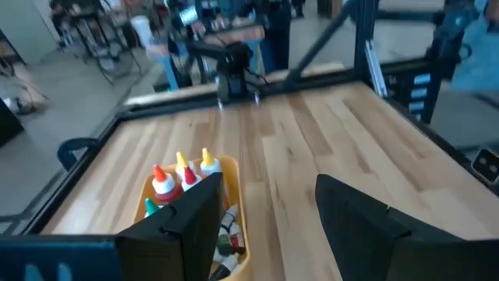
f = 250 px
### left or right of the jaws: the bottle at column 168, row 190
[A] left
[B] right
[A]

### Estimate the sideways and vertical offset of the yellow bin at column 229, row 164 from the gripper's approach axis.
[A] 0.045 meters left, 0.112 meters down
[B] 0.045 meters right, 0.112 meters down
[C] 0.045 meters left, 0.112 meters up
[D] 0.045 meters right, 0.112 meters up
[A]

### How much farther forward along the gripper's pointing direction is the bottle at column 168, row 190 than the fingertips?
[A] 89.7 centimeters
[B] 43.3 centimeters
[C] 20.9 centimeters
[C]

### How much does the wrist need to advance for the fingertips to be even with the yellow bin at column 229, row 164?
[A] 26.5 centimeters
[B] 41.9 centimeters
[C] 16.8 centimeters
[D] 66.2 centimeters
[A]

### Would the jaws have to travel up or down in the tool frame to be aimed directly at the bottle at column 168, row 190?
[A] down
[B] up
[A]

